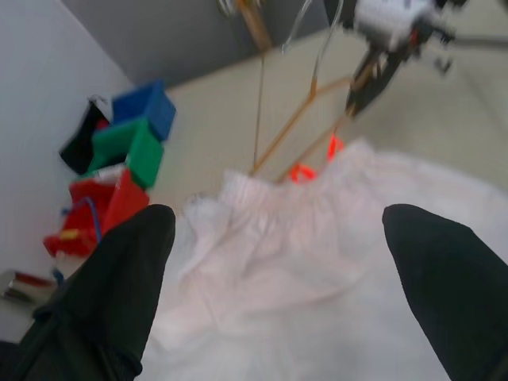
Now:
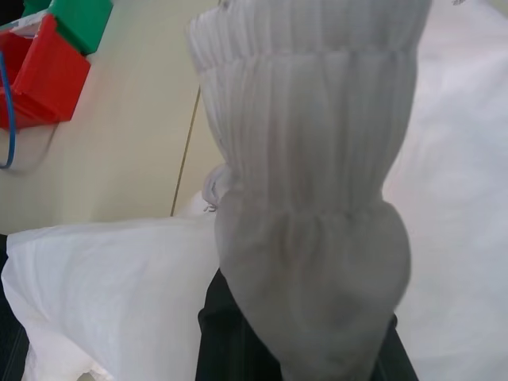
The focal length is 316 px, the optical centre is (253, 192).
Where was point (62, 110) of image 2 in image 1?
hidden
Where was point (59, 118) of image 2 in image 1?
hidden
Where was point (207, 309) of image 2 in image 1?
on the gripper
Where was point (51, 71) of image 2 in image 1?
[126, 211]
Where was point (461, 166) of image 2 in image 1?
hidden
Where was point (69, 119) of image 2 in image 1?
hidden
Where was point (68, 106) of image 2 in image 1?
hidden
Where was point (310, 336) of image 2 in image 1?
out of view
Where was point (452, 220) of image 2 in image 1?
hidden
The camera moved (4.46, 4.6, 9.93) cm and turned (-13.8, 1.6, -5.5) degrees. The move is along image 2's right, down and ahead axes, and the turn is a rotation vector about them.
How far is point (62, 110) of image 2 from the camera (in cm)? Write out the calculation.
Match in image 1: hidden, so can't triangulate
Estimated depth ~ 42.5 cm
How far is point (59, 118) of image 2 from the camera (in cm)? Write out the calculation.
Match in image 1: hidden, so can't triangulate
Estimated depth ~ 42.8 cm
